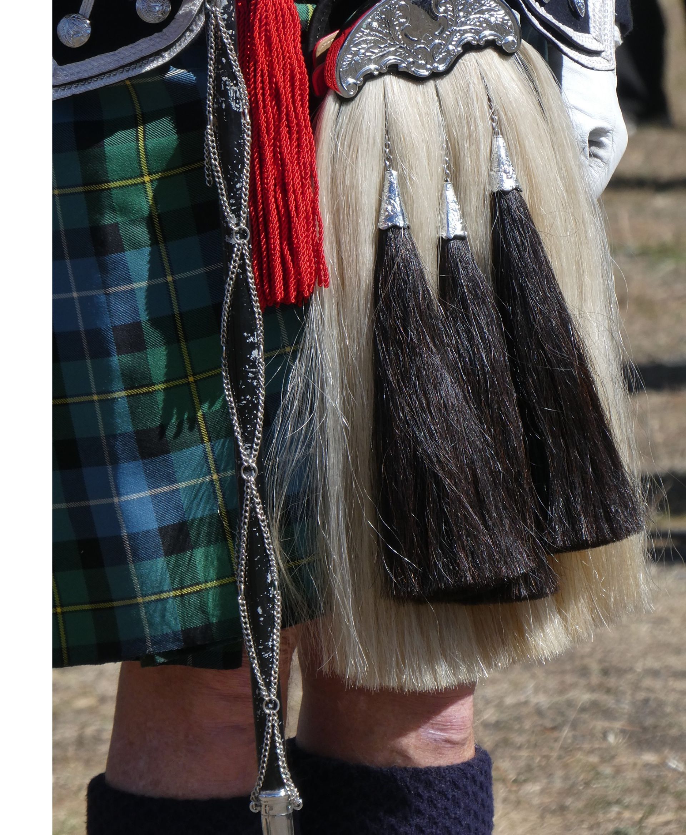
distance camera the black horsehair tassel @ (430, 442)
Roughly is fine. In camera coordinates, the black horsehair tassel @ (430, 442) has a depth of 102 centimeters.
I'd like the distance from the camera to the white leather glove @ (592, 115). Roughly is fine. The white leather glove @ (592, 115) is at a depth of 113 centimeters.
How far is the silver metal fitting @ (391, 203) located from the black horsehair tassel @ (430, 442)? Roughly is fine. The distance from the silver metal fitting @ (391, 203) to the black horsehair tassel @ (430, 442) is 17 centimeters.
